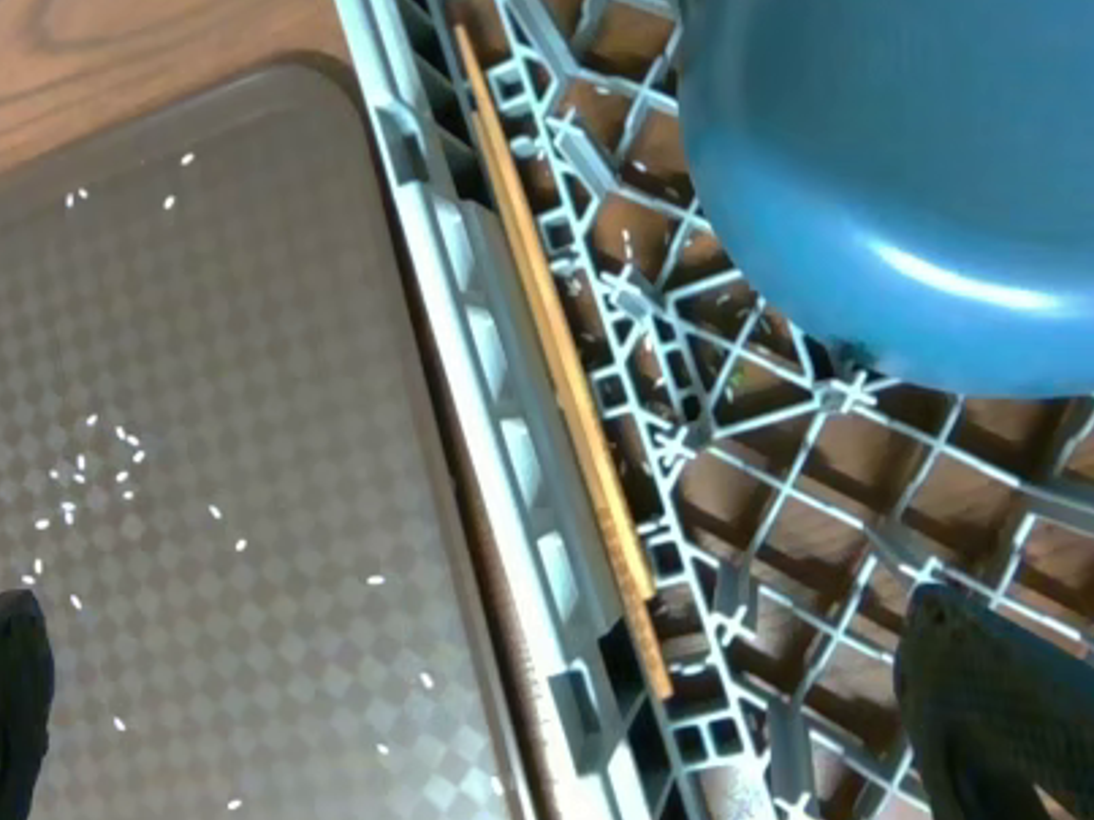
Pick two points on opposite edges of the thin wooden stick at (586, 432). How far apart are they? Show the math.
Physical size: about 27.4 cm
Edge pixels: (460, 27), (669, 696)
Apparent size = sqrt((669 - 460)^2 + (696 - 27)^2) = 701 px
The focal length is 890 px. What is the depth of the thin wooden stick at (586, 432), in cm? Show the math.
Distance from the camera = focal length * physical size / apparent size = 890 * 27.4 / 701 = 34.8 cm
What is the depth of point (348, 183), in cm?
39.9
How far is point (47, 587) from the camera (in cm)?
43.4
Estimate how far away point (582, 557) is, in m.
0.30
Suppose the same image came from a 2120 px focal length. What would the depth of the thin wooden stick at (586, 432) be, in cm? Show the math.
Distance from the camera = focal length * physical size / apparent size = 2120 * 27.4 / 701 = 82.9 cm
